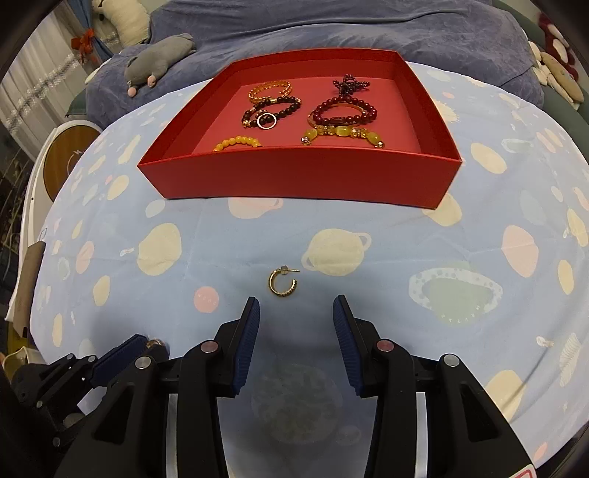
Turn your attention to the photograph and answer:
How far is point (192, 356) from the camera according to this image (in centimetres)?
7.0

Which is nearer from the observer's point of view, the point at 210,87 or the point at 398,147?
the point at 398,147

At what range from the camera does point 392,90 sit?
224mm

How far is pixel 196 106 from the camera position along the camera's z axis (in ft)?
0.686

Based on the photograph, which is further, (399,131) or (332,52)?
(332,52)

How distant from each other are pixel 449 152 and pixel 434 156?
0.084 feet

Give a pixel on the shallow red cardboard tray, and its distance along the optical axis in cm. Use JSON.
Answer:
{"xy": [302, 177], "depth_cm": 14.4}

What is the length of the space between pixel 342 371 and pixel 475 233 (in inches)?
5.22

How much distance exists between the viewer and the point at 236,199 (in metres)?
0.178

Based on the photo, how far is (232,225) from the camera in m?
0.166

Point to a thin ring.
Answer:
(270, 286)

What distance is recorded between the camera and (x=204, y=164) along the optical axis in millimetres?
145

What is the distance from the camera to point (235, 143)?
0.701ft

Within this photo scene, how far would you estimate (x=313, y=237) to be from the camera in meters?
0.151

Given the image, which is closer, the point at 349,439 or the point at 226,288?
the point at 349,439

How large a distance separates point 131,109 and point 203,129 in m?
0.975

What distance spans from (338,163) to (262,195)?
0.218 feet

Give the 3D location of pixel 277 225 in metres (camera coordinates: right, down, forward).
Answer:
(-0.013, -0.016, 0.160)

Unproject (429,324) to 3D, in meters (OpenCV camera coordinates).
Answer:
(0.078, 0.045, 0.112)
